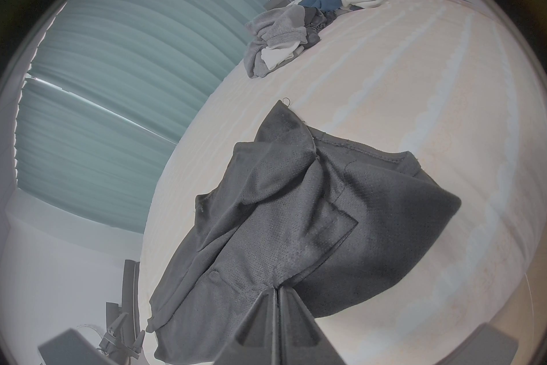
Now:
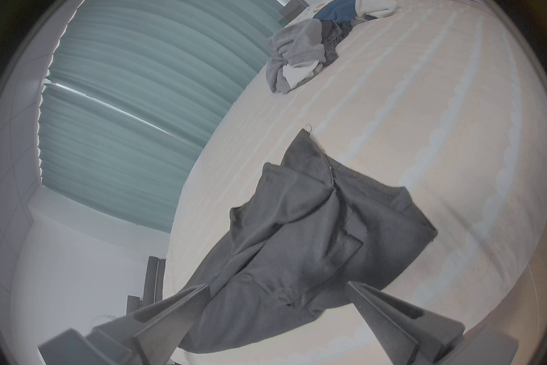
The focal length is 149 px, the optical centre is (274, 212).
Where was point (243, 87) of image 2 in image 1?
[221, 80]
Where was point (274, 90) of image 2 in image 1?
[252, 75]
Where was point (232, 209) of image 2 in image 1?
[198, 197]
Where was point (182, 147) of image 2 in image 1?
[157, 142]
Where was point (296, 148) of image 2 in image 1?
[272, 121]
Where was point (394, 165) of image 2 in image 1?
[390, 130]
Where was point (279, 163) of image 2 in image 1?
[251, 140]
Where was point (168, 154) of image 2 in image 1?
[142, 149]
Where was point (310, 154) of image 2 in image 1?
[288, 127]
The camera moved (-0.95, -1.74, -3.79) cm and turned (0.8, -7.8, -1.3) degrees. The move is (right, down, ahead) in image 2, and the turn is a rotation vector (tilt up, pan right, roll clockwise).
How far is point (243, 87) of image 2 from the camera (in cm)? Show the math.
Same point in image 1: (221, 80)
Lens distortion: too large to triangulate
Depth by eye ≈ 118.2 cm
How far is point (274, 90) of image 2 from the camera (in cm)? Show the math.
Same point in image 1: (252, 75)
Lens distortion: too large to triangulate
Depth by eye ≈ 39.4 cm
